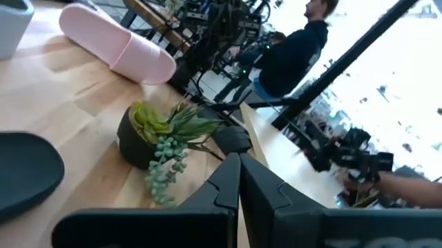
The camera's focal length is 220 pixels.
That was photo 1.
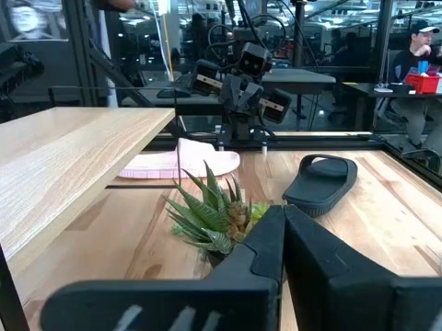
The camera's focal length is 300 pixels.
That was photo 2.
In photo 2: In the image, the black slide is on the right.
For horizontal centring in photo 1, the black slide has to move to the right.
